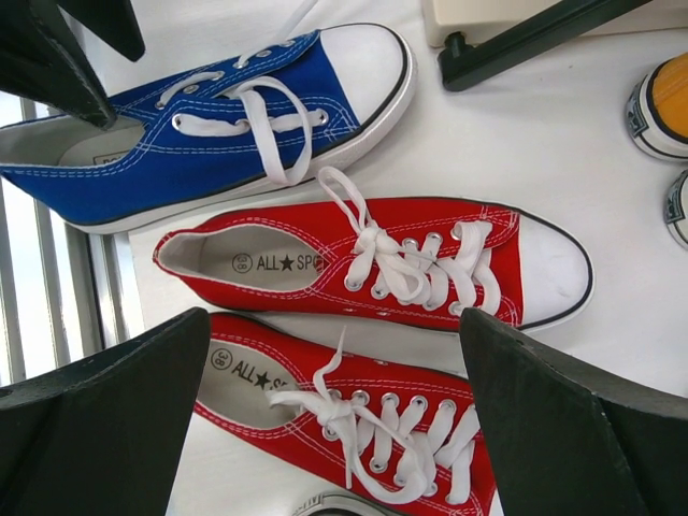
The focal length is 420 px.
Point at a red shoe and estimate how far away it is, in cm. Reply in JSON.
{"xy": [385, 430], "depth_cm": 21.8}
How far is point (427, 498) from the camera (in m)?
0.226
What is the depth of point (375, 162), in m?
0.297
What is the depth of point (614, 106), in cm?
30.4
